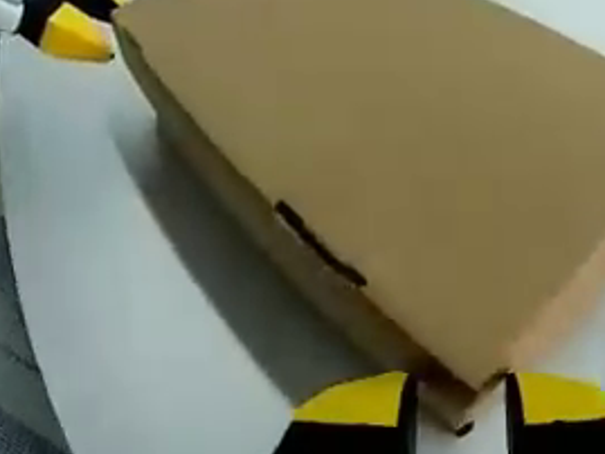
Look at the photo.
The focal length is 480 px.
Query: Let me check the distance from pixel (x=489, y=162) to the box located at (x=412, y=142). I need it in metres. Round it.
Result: 0.03 m
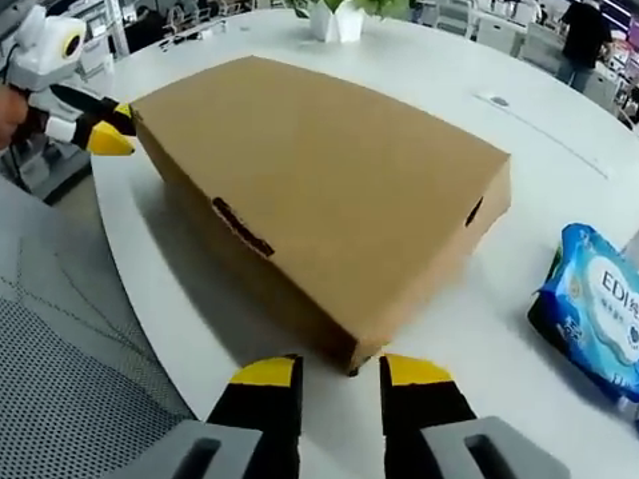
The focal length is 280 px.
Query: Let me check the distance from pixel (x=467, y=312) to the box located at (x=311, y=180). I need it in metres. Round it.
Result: 0.14 m
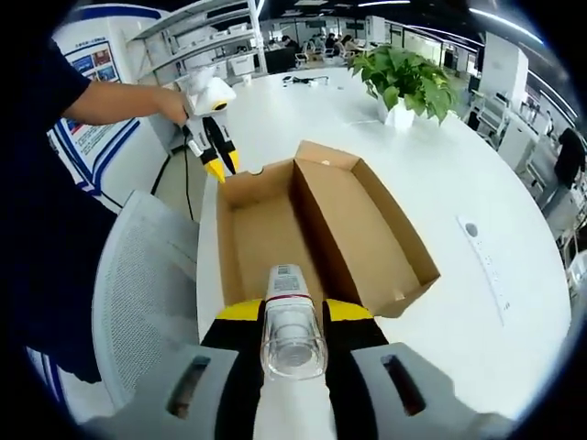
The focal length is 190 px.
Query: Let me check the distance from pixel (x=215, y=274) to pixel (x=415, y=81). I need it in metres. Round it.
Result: 0.71 m
